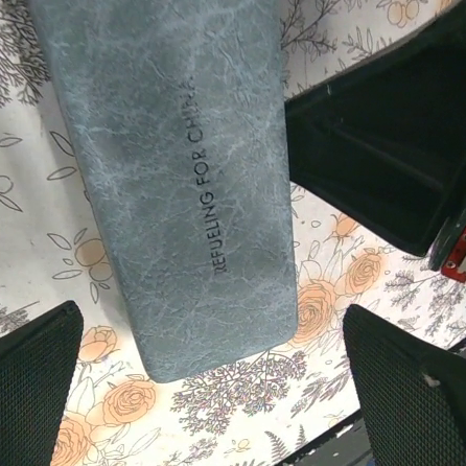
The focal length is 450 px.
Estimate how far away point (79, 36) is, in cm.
11.7
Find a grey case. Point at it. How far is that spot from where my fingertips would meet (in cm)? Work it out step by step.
Where the fingertips would meet: pixel (214, 312), depth ≈ 14.9 cm
Grey case: pixel (167, 67), depth ≈ 12.7 cm
Ahead = object depth - fingertip depth = 12.7 - 14.9 = -2.2 cm
Right of the fingertips ≈ -1.3 cm
Down from the fingertips ≈ -7.2 cm
Distance = √(ahead² + right² + down²) = √((-2.2)² + (-1.3)² + (-7.2)²) = 7.6 cm
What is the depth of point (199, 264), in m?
0.159
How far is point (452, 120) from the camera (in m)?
0.129
